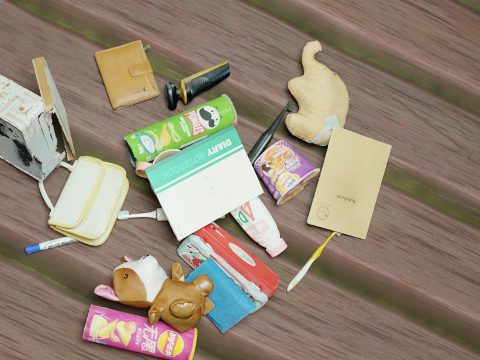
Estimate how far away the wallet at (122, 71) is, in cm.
114.8
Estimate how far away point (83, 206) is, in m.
1.03
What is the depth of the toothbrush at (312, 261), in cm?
112.2
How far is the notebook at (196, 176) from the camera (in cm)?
102.7
